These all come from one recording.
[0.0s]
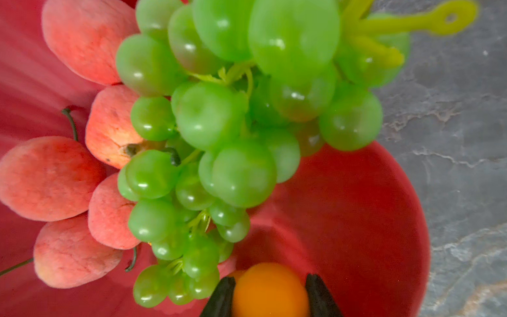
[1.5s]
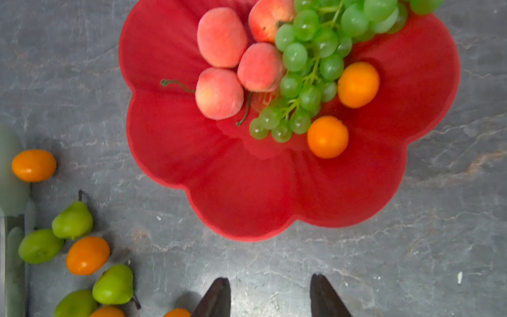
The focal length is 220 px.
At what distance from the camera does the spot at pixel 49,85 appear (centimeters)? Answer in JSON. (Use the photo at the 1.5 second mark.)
{"value_cm": 27.8}
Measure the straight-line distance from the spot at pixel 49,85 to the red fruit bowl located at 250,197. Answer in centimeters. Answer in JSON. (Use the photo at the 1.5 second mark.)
{"value_cm": 27.9}
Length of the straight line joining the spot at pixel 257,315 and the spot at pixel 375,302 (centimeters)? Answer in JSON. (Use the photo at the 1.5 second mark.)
{"value_cm": 10.5}
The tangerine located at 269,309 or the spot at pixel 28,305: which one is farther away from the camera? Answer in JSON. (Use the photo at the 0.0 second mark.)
{"value": "spot at pixel 28,305"}
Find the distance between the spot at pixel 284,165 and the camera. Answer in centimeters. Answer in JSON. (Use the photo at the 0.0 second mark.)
{"value_cm": 6.9}
